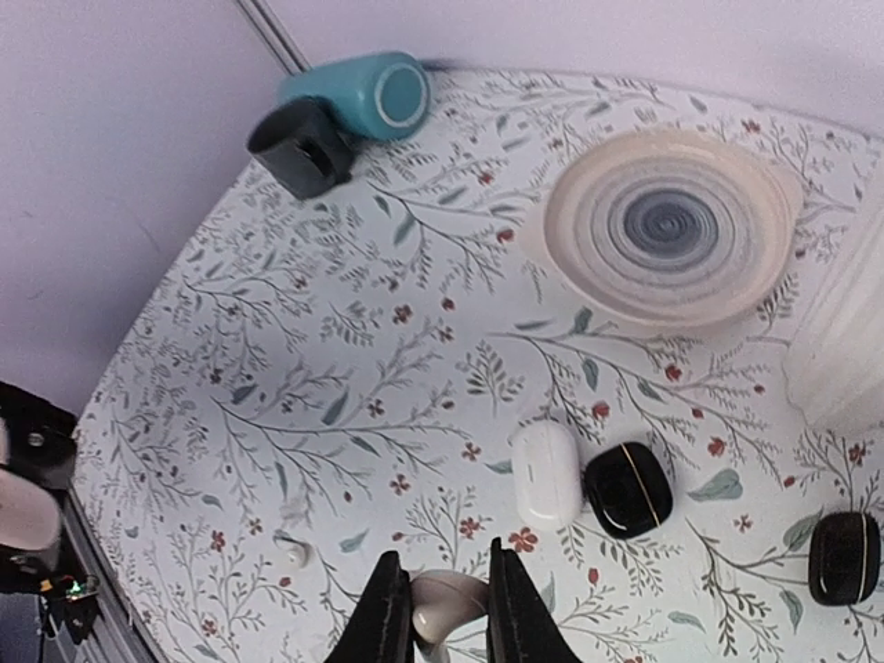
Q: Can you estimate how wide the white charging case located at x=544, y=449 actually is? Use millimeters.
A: 37
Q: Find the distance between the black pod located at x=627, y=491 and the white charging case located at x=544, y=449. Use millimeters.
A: 54
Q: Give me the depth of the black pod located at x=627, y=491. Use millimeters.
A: 233
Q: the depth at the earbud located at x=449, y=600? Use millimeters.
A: 81
